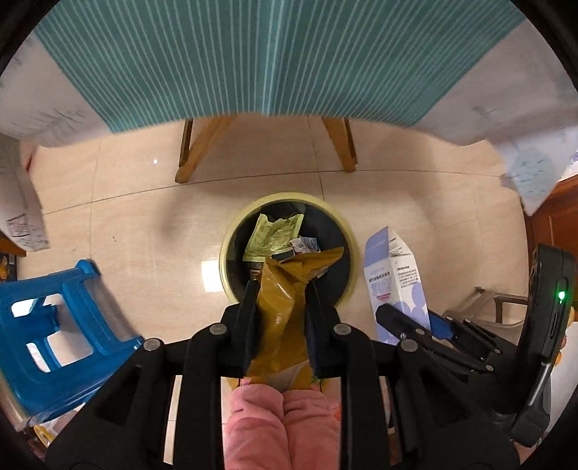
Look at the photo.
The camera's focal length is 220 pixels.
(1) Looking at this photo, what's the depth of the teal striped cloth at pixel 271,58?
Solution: 9.2 cm
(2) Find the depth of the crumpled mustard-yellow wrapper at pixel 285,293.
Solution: 10.4 cm
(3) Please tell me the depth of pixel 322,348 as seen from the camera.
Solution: 7.3 cm
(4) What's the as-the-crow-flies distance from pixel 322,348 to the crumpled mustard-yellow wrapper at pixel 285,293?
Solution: 3.6 cm
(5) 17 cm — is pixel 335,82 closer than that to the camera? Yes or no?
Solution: yes
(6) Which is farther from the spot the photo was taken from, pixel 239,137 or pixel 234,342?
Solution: pixel 239,137
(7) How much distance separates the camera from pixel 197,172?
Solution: 73.1 cm
